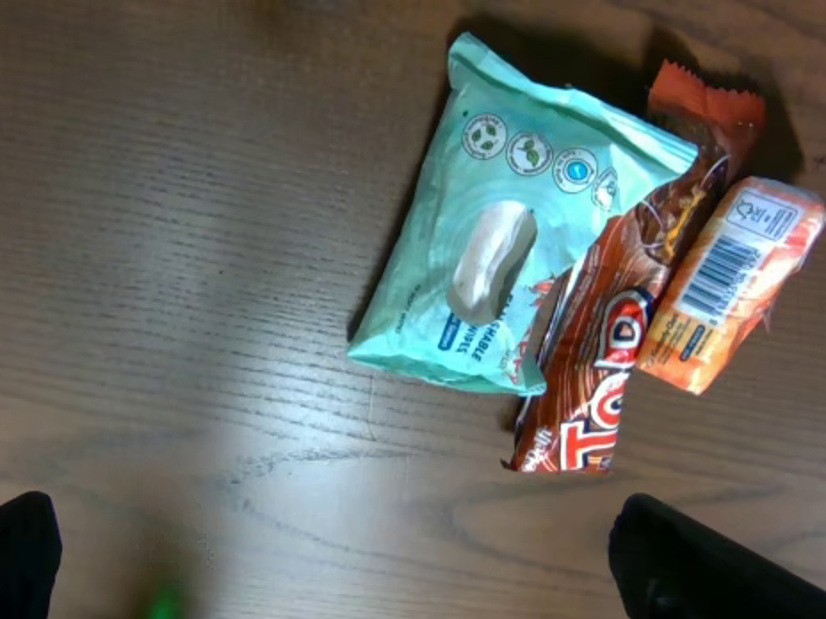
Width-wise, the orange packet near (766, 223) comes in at 34 mm.
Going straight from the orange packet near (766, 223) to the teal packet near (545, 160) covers 88 mm.
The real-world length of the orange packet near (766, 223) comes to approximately 79 mm.
